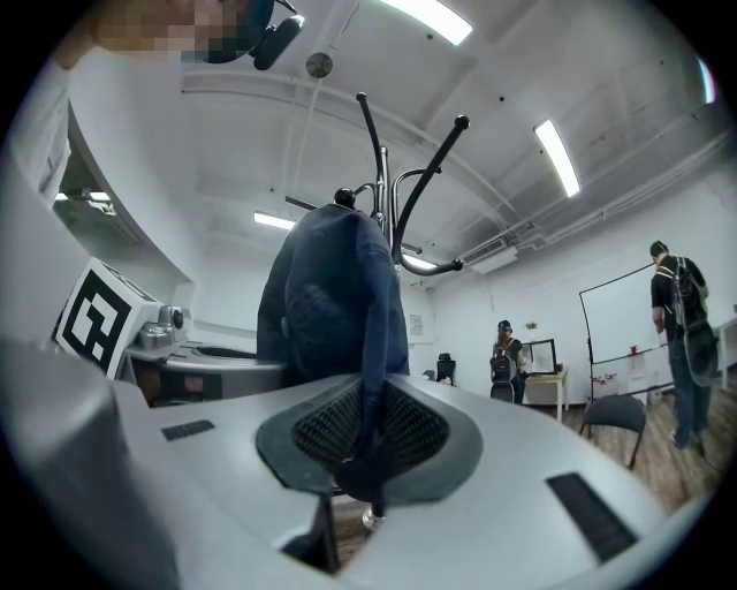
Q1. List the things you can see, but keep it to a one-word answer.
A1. Garment, rack, gripper, marker, chairs, table, monitor, whiteboard, people, backpacks, lights

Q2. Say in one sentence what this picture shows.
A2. A dark blue garment hangs on a black coat rack in front of a grey gripper, in a white room with people in the background.

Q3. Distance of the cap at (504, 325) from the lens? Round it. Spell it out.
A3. Six feet

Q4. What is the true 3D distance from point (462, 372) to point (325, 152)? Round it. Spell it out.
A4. Seventeen feet

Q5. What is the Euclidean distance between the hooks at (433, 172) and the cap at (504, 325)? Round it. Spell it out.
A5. Eight feet

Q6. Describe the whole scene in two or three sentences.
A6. A fisheye view looks past a grey gripper at a dark blue garment hanging from a coat rack with curved black arms. On the left is a white block with a black-and-white square marker on it. Behind, people wearing caps and backpacks stand in a bright white room with ceiling lights, a wooden floor, chairs and a whiteboard.

